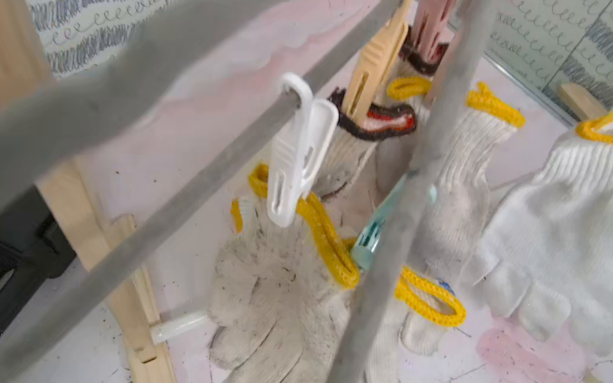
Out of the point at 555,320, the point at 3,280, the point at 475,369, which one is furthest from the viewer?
the point at 475,369

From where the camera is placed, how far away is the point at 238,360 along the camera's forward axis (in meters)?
0.33

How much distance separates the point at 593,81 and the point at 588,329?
15.60 inches

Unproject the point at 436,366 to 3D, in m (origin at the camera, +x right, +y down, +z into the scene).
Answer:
(0.115, 0.145, 0.348)

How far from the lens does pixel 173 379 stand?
0.32 m

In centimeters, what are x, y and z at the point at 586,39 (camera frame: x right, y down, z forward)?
(37.0, -18.7, 51.8)

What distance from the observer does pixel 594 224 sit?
0.816 ft

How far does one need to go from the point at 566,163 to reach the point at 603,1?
1.230 ft

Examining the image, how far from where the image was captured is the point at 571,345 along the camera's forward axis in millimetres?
368

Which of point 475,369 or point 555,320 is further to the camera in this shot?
point 475,369

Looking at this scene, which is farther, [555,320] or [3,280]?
[3,280]

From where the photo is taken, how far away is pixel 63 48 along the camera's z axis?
46.0 cm

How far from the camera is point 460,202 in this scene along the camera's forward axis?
0.27 metres

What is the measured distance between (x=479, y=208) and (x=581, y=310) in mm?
101

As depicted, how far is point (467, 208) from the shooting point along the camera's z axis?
0.886 ft

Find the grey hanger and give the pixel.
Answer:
[102,110]

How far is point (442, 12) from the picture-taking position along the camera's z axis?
0.23m

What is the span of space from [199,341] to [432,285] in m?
0.22
